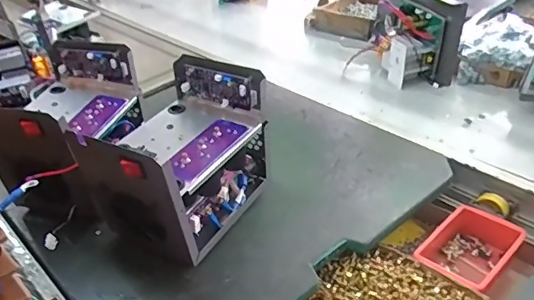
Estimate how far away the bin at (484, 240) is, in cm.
69.6
